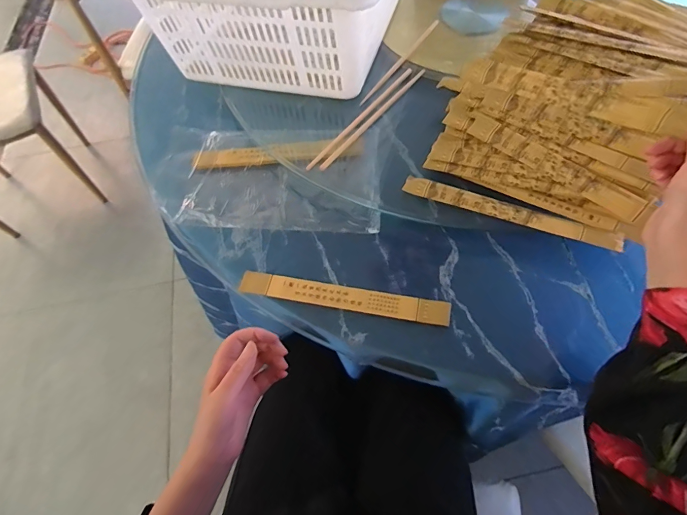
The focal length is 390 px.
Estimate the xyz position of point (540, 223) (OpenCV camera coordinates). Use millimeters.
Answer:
(232, -40, 463)

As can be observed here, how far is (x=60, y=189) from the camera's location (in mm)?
1498

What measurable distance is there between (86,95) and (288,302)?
1.86m

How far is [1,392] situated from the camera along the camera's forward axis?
1.17 m

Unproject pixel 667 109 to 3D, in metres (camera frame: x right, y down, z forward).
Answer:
(0.293, -0.134, 0.354)

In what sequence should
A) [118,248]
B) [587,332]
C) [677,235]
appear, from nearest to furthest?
[677,235] < [587,332] < [118,248]

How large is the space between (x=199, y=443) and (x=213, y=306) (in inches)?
18.99

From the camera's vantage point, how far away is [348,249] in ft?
1.70

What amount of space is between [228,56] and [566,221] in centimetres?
52.5

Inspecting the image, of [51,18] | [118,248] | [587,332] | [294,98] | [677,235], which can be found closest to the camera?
[677,235]

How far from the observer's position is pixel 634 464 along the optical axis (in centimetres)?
31.6

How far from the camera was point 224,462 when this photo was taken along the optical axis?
403mm

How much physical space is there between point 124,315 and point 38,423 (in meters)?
0.36

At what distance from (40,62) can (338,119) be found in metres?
2.01

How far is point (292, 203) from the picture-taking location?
0.56 m

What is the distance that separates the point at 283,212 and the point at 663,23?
0.57m

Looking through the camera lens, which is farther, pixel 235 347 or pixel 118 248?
pixel 118 248

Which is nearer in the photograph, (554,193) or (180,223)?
(554,193)

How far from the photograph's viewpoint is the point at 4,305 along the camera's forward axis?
1328 millimetres

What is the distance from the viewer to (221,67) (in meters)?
0.61

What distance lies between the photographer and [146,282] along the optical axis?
135.2cm

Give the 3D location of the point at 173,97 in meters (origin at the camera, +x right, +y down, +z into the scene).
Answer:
(-0.307, -0.290, 0.710)

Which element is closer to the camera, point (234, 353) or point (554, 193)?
point (234, 353)
